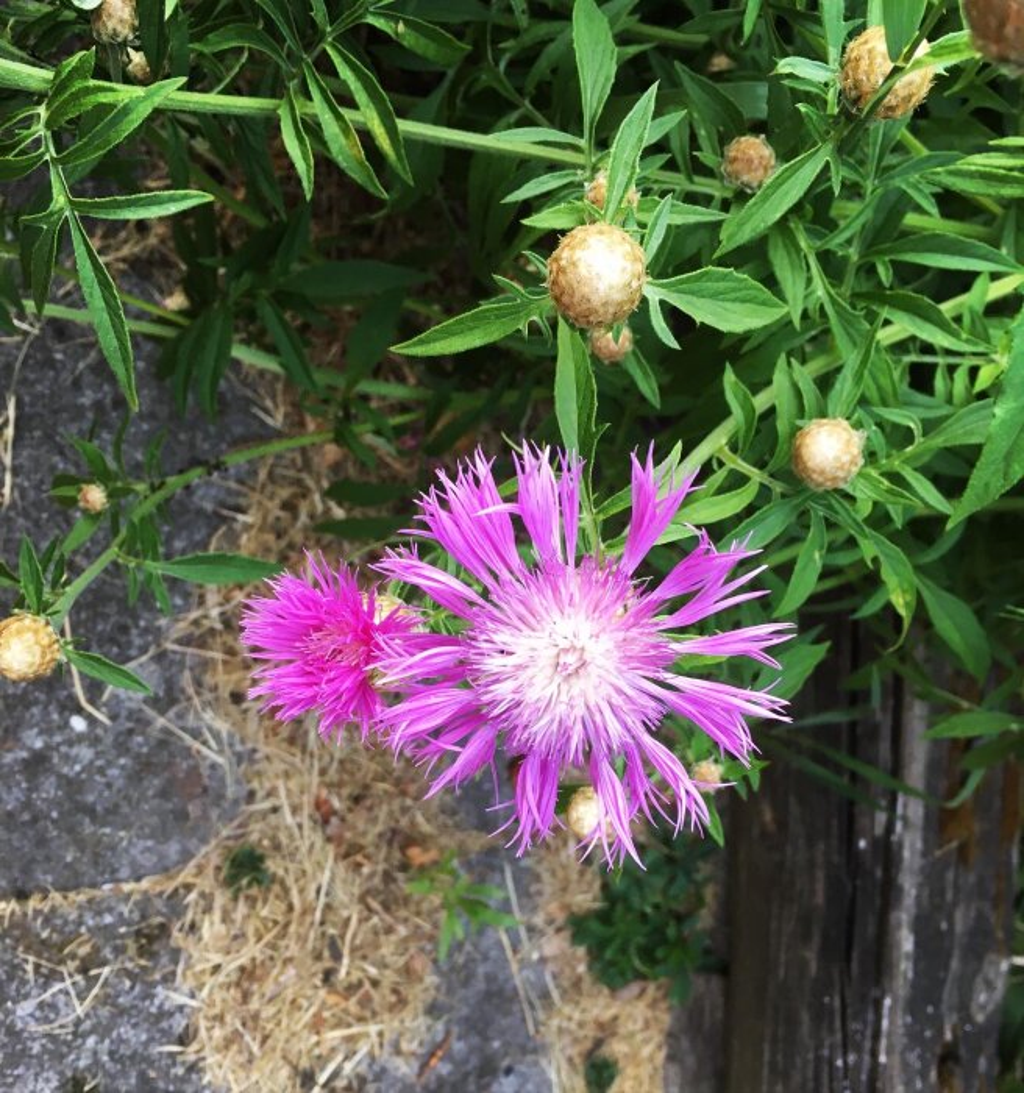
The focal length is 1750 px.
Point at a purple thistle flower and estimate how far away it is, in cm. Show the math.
Position in the image: (567, 651)
Opposite edges: (420, 508), (707, 814)
Apparent span = √((707 - 420)² + (814 - 508)²) = 420 px
Physical span ≈ 6.5 cm
Distance from the camera = focal length · physical span / apparent span = 1750 · 6.5 / 420 = 27.1 cm
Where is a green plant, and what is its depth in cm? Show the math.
Position in the image: (459, 901)
Opposite edges: (420, 868), (509, 928)
Apparent span = √((509 - 420)² + (928 - 868)²) = 107 px
Physical span ≈ 3.2 cm
Distance from the camera = focal length · physical span / apparent span = 1750 · 3.2 / 107 = 52.3 cm
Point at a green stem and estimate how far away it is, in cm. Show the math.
Position in the image: (166, 495)
Opposite edges: (50, 611), (328, 430)
Apparent span = √((328 - 50)² + (611 - 430)²) = 332 px
Physical span ≈ 6.9 cm
Distance from the camera = focal length · physical span / apparent span = 1750 · 6.9 / 332 = 36.4 cm
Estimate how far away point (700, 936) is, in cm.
56.2
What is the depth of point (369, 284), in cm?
40.3
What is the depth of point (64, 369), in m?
0.447
